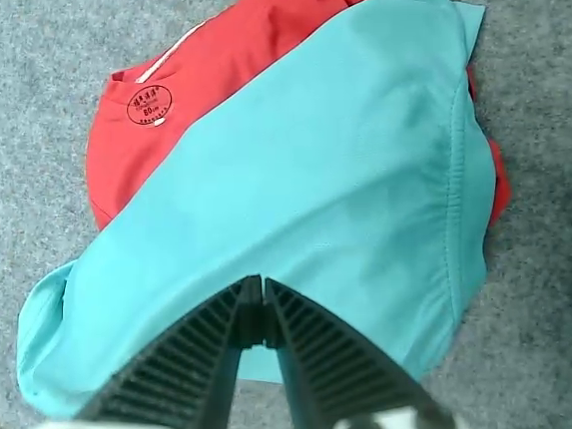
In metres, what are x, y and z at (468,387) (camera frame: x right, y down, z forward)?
(0.106, 0.101, 0.263)

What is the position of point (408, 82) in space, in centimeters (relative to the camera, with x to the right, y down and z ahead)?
(6.1, -6.5, 22.2)

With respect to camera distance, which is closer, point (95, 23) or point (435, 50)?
point (435, 50)

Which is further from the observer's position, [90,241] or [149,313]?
[90,241]

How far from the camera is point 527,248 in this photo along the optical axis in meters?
0.260

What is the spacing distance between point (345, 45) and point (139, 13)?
0.156m

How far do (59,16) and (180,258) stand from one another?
204 mm

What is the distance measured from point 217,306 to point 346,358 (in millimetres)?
38

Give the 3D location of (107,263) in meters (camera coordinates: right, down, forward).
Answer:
(-0.102, 0.028, 0.259)

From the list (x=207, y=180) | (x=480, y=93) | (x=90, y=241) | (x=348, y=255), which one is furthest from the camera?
(x=90, y=241)

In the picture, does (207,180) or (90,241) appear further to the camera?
(90,241)

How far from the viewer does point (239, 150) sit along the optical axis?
23.5 cm

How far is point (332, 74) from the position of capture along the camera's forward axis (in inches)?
8.91

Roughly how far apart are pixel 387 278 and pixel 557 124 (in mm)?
141

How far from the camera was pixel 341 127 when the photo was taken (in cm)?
22.1

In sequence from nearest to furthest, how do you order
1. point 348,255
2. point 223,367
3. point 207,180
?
point 223,367 → point 348,255 → point 207,180

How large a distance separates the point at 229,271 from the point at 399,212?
0.088 metres

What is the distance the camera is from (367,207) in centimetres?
21.6

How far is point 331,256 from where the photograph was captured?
218 mm

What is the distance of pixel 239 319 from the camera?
0.380 feet

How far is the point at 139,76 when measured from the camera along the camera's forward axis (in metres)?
0.285

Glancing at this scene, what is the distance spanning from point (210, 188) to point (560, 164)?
199 mm

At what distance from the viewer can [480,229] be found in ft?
0.750
